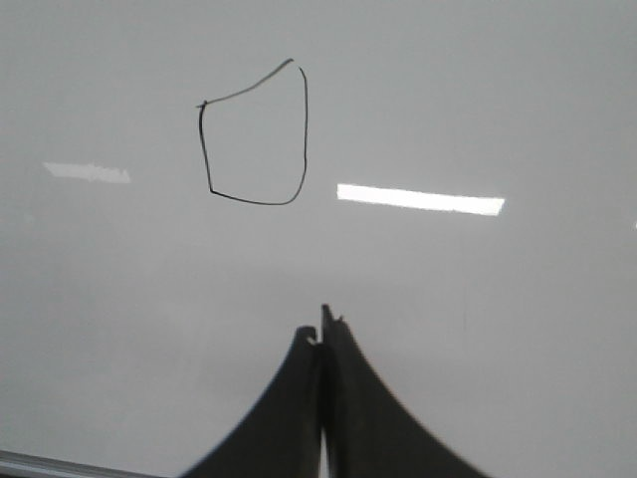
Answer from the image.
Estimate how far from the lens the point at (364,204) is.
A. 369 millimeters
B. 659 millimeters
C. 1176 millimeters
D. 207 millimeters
A. 369 millimeters
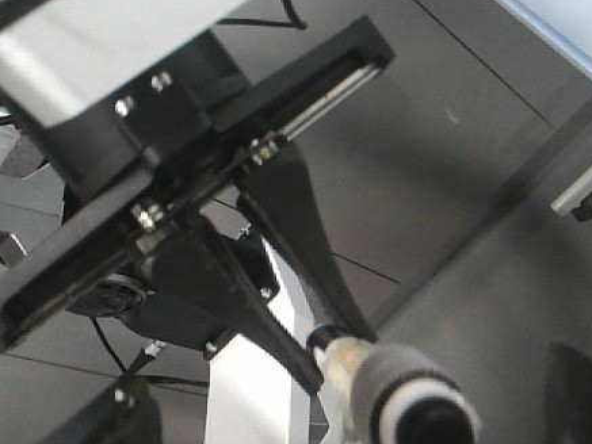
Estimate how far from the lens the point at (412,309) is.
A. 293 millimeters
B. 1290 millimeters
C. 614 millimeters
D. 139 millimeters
B. 1290 millimeters
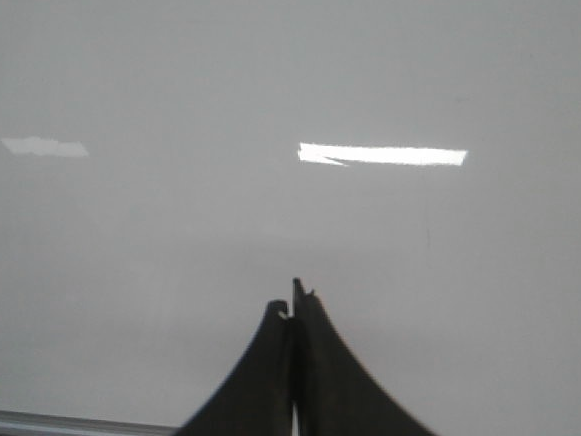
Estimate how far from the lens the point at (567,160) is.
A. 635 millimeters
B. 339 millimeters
B. 339 millimeters
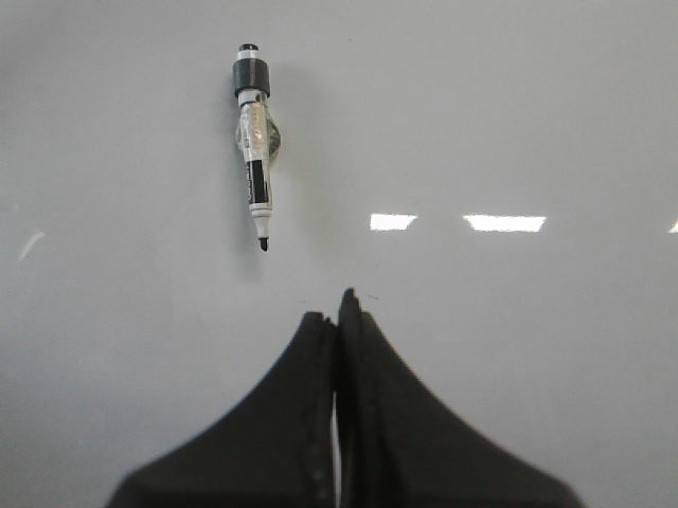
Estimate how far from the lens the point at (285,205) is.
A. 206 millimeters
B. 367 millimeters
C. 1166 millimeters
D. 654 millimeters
B. 367 millimeters
